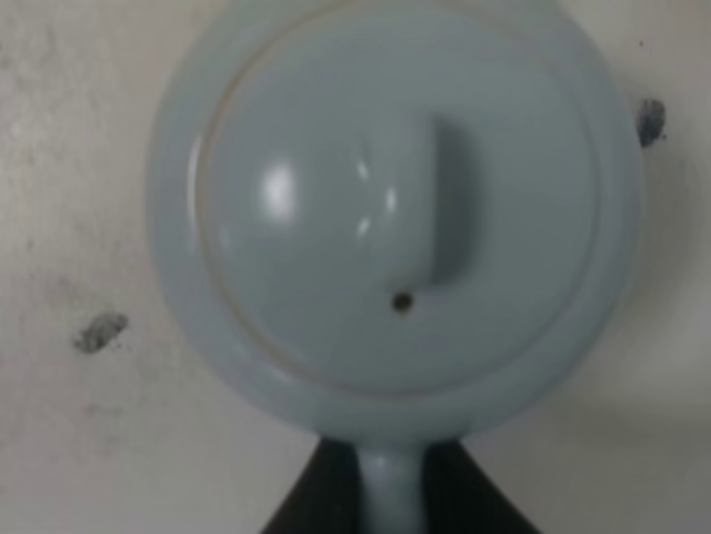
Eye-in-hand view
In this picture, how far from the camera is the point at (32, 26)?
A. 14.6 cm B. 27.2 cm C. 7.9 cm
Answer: A.
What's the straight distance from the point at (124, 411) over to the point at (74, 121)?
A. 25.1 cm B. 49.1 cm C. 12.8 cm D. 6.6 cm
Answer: D.
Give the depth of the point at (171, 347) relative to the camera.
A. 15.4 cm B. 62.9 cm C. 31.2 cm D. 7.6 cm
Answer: A.
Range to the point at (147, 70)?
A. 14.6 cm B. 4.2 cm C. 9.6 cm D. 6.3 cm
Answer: A.
